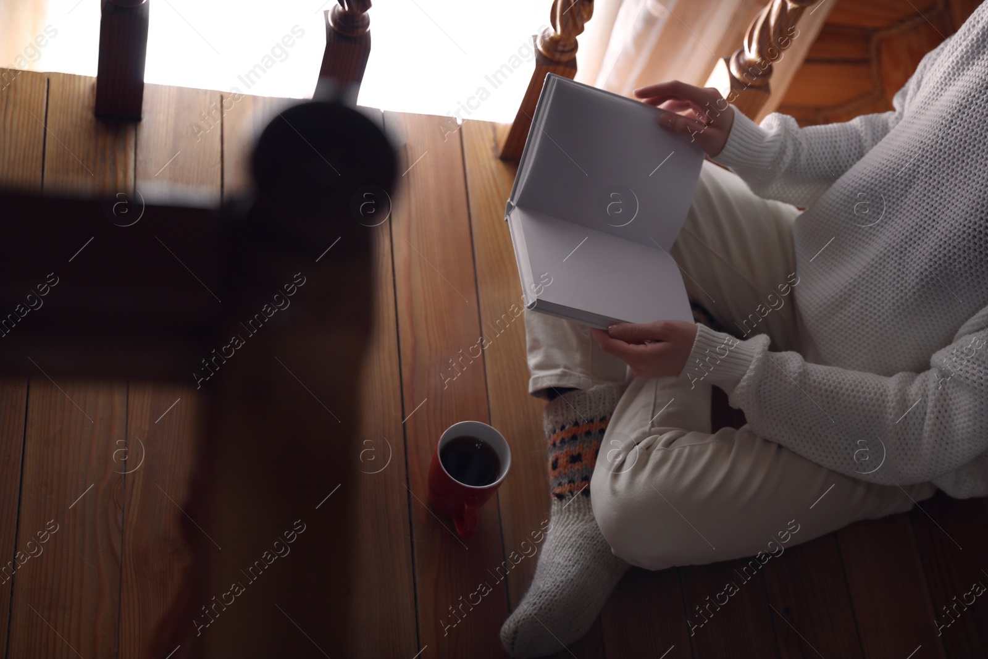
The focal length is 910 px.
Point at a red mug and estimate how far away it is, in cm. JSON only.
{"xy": [462, 492], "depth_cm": 90.5}
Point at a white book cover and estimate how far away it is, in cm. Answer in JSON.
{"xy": [600, 207], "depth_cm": 97.4}
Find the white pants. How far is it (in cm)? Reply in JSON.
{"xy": [671, 420], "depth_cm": 95.1}
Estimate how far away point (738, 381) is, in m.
0.912
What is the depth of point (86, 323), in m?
0.967
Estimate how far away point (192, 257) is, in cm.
103.8
